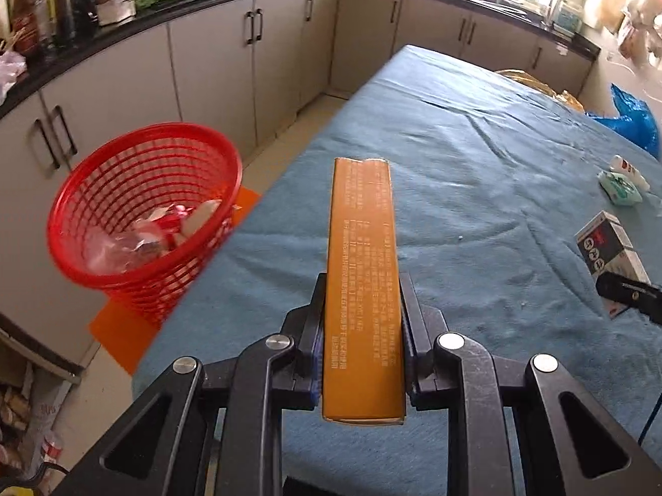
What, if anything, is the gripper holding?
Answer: It is holding a slim orange box with pale printed text.
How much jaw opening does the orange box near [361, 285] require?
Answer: 23 mm
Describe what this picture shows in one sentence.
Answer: A black gripper holds a slim orange box over a table covered with a blue cloth, with a red plastic basket to the left and grey cabinets behind.
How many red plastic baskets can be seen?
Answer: There is one red plastic basket.
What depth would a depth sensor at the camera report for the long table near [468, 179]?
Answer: 301 mm
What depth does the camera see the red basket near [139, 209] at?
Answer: 309 mm
